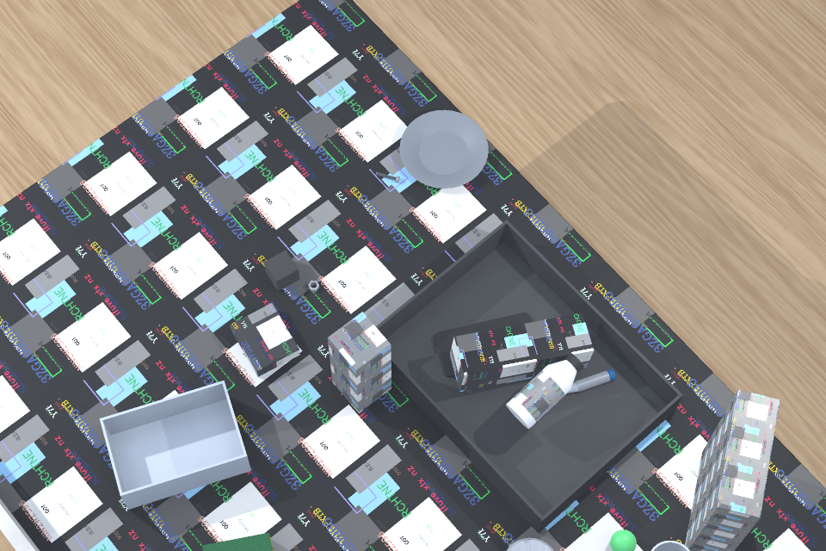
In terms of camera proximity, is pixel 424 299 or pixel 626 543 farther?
pixel 424 299

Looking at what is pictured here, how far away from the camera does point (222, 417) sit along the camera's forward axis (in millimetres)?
2531

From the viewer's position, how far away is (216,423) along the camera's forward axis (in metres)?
2.527

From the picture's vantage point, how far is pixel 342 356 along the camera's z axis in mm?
2374

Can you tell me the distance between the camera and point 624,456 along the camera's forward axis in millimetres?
2513

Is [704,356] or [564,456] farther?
[704,356]

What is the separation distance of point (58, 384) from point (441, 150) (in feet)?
2.445

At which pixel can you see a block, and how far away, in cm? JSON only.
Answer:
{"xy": [281, 270], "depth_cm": 259.1}

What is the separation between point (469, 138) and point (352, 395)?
0.518m

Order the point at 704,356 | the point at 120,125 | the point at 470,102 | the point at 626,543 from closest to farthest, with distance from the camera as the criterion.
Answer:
1. the point at 626,543
2. the point at 120,125
3. the point at 704,356
4. the point at 470,102

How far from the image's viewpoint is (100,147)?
2.725 metres

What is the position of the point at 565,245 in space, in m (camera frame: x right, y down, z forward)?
(0.253, -0.049, 2.658)

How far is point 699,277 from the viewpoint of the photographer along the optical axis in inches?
131.01

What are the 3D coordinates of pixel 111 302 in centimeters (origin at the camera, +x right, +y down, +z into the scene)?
(-49.1, 4.4, 261.1)

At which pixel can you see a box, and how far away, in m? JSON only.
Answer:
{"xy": [265, 339], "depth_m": 2.557}

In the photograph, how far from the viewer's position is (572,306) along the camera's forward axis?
2594mm

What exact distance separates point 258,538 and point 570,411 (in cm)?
52.9

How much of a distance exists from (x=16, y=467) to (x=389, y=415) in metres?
0.587

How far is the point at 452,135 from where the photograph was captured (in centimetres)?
273.5
